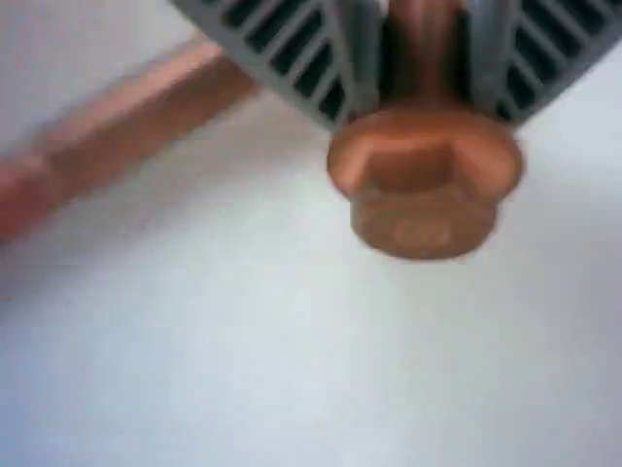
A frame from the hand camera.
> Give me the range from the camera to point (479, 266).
~13.3 cm
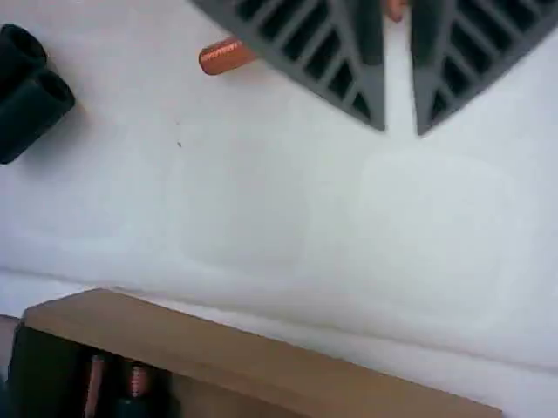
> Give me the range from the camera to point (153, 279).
~22.1 cm
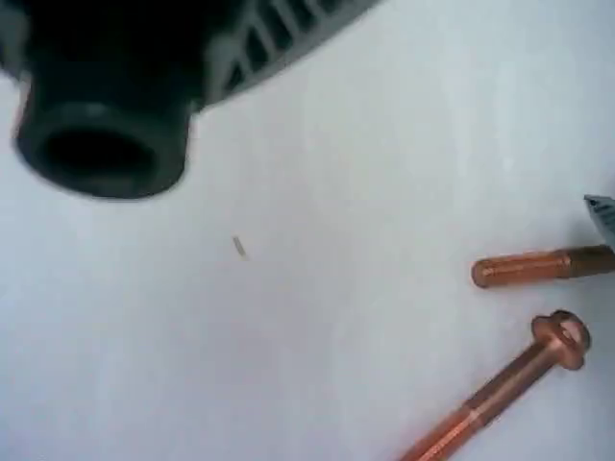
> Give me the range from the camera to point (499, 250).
~23.8 cm
